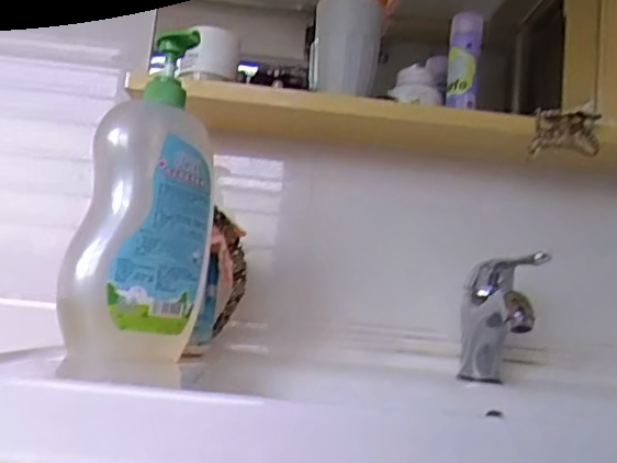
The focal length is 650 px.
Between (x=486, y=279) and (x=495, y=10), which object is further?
(x=495, y=10)

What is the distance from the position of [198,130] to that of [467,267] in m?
0.333

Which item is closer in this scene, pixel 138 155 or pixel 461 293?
pixel 138 155

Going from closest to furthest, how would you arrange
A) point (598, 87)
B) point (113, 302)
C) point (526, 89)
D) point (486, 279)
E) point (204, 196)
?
1. point (113, 302)
2. point (204, 196)
3. point (486, 279)
4. point (598, 87)
5. point (526, 89)

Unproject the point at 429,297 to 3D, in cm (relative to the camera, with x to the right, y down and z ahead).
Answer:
(14.1, 7.7, 75.7)

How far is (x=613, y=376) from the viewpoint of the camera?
89.1cm

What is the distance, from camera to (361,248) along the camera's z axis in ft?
2.685

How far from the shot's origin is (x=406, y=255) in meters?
0.771

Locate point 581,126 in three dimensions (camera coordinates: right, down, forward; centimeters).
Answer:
(28.2, -10.8, 67.2)

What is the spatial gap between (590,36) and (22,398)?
2.625ft

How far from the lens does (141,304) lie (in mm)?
500

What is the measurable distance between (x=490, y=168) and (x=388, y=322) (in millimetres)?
225

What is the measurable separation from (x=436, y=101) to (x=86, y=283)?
0.449 meters

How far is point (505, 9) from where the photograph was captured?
2.193 m

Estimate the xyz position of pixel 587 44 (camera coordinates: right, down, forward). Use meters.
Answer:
(0.363, -0.243, 0.846)

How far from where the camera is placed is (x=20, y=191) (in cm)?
81.5

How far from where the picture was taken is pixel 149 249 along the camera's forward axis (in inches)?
19.93

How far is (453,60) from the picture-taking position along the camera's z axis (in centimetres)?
72.6

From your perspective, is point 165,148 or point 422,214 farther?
point 422,214

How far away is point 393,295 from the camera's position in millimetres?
794

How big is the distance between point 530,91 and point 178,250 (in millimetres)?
1880

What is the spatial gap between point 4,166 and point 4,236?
0.088 m

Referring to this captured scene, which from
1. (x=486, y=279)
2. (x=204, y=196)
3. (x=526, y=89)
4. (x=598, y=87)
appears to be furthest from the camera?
(x=526, y=89)
